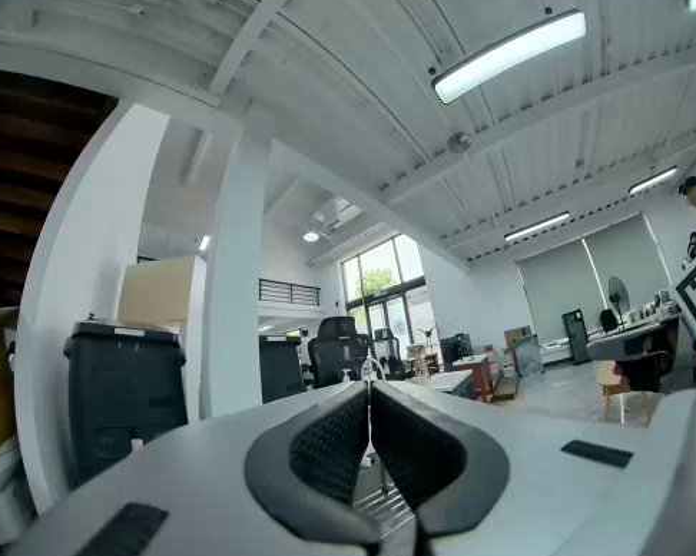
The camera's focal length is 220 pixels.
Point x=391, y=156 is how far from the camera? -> 200.5 cm
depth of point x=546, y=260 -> 403.6 cm
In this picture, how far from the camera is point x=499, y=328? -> 445.1 cm
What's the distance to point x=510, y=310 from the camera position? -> 436.1 cm
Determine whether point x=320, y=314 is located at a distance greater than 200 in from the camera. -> Yes
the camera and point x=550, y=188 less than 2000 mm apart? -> No
